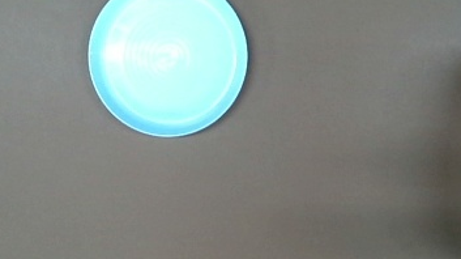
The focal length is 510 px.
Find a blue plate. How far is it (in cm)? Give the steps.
Position in the image: (166, 55)
Edge pixels: (89, 56), (247, 56)
Apparent size = 247 - 89 = 158 px
Real size ≈ 18.4 cm
Distance from the camera = focal length × real size / apparent size = 510 × 18.4 / 158 = 59.4 cm
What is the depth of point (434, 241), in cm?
61.0
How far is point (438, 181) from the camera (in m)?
0.603
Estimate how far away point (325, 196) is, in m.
0.610
